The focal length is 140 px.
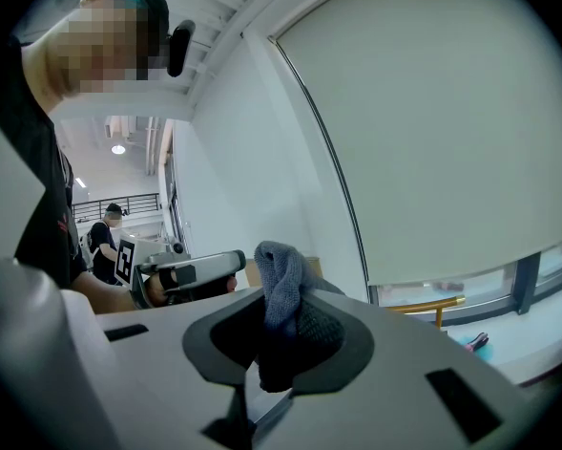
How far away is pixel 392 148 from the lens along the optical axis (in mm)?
467

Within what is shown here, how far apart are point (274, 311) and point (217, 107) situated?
1464mm

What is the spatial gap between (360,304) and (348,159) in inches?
27.69

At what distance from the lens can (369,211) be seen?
59.4 centimetres

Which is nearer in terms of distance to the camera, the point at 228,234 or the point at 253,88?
the point at 253,88

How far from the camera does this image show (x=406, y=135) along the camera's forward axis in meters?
0.412

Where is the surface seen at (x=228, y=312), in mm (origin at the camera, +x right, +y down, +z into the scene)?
(-28, 47, 68)

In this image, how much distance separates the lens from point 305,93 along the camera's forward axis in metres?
0.641

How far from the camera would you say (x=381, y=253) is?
586mm

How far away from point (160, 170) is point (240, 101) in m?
6.906

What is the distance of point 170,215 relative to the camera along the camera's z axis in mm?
5173

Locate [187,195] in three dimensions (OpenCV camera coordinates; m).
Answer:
(-1.310, -0.401, 1.783)

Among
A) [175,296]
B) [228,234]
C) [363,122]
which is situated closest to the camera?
[175,296]

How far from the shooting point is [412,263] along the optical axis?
49.1 cm

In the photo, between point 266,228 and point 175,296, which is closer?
point 175,296

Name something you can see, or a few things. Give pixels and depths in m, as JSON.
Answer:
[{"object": "cloth", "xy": [279, 277], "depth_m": 0.094}]

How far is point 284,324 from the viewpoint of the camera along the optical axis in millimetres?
85

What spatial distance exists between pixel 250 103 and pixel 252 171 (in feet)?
1.425
